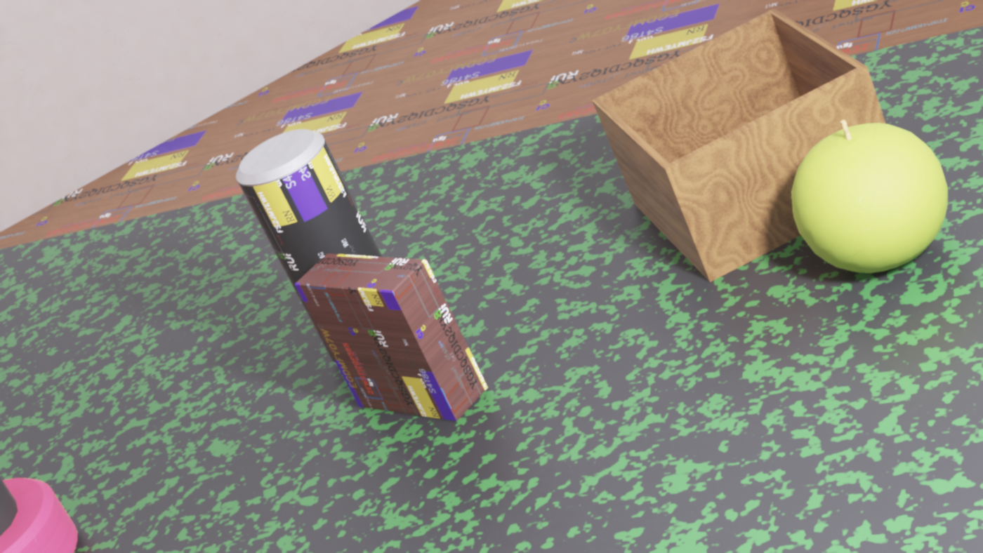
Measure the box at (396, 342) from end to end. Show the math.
Physical span: about 9.8 cm
Edge pixels: (351, 254), (436, 418)
Apparent span = sqrt((436 - 351)^2 + (418 - 254)^2) = 185 px
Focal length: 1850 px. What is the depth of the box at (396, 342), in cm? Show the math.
Depth = focal length * physical span / apparent span = 1850 * 9.8 / 185 = 98.0 cm
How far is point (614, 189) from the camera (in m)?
1.124
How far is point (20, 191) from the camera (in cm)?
362.5
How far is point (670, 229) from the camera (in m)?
1.029
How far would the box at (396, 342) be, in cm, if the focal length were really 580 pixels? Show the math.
Depth = focal length * physical span / apparent span = 580 * 9.8 / 185 = 30.7 cm
